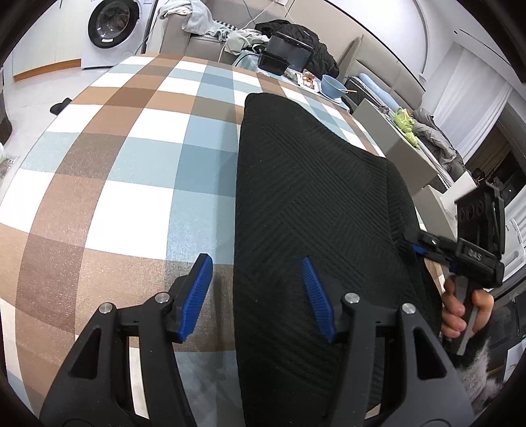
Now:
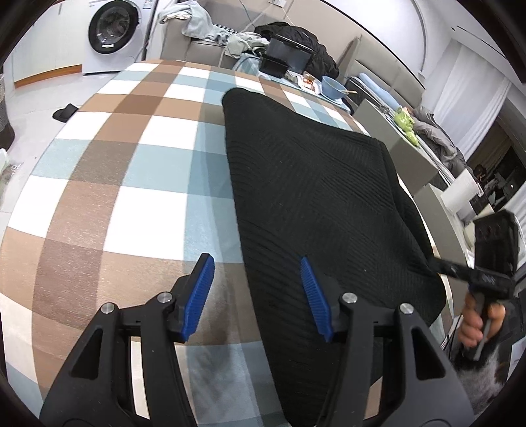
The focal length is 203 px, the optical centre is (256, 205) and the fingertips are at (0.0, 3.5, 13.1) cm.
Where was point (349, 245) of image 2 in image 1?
[349, 250]
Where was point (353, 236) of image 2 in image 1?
[353, 240]
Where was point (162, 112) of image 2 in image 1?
[155, 105]
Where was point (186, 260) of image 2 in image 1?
[169, 260]
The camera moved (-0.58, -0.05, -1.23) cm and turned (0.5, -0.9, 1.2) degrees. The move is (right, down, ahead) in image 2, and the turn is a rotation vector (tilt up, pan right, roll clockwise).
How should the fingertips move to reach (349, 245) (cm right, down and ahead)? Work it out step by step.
In image 1: (349, 250)
Lens distortion: small
Without the rotation = (349, 250) rotated by (-0.5, 0.9, -1.2) degrees = (354, 250)
Disparity in x = 354 - 349 = 5 px, too small to triangulate
Estimated depth ≈ 17.8 cm
Right of the camera ≈ 8.9 cm
Down from the camera ≈ 3.8 cm
From the fingertips = (right, down, depth) - fingertips = (8.9, 3.8, 17.8) - (0.0, 3.5, 13.1) = (8.9, 0.3, 4.7) cm
Between the fingers? no
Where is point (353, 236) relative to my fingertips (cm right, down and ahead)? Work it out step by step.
In image 1: (353, 240)
Lens distortion: small
Without the rotation = (353, 240) rotated by (-0.5, 0.9, -1.2) degrees = (358, 240)
Disparity in x = 358 - 353 = 5 px, too small to triangulate
Estimated depth ≈ 18.6 cm
Right of the camera ≈ 9.7 cm
Down from the camera ≈ 3.1 cm
From the fingertips = (right, down, depth) - fingertips = (9.7, 3.1, 18.6) - (0.0, 3.5, 13.1) = (9.7, -0.4, 5.5) cm
Between the fingers? no
